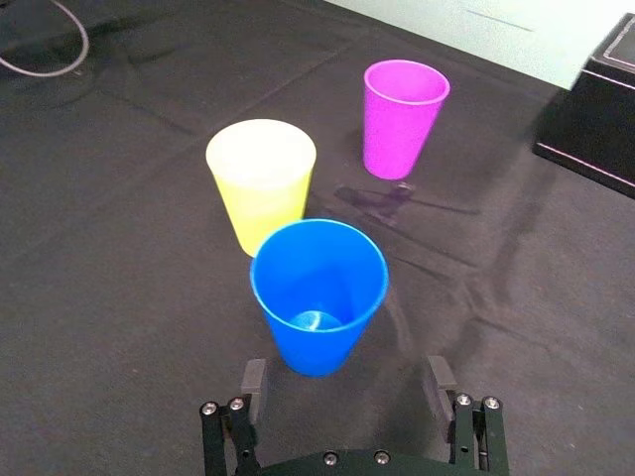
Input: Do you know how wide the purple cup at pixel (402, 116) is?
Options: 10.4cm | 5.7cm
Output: 5.7cm
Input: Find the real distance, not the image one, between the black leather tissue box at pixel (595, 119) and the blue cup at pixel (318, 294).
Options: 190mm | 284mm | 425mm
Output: 284mm
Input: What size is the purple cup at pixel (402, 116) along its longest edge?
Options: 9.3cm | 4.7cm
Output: 9.3cm
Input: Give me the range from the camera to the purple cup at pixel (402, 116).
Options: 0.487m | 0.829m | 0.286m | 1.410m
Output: 0.286m
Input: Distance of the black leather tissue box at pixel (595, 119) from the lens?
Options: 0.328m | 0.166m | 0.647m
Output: 0.328m
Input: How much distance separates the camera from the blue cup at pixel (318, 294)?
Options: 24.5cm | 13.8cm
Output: 24.5cm
